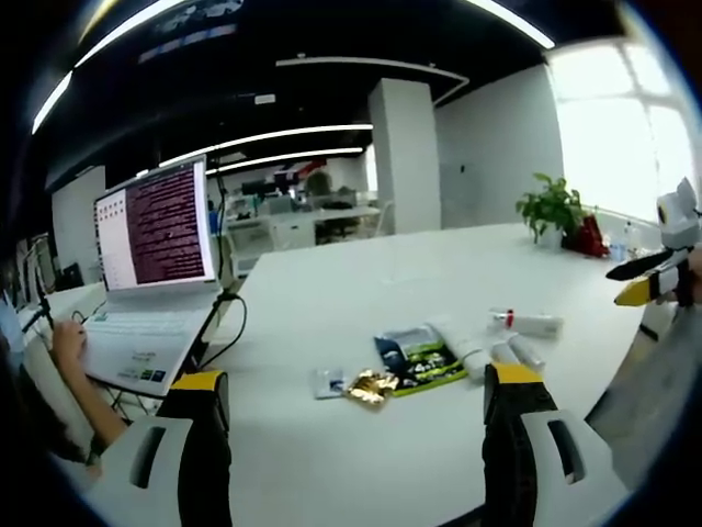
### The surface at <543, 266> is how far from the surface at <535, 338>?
0.474 m

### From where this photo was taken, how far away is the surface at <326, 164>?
5.264 m

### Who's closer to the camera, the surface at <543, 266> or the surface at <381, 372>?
the surface at <381, 372>

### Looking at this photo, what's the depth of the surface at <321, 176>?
4.204 m

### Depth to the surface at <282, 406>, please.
0.278 m

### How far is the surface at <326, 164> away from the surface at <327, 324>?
5.426 m

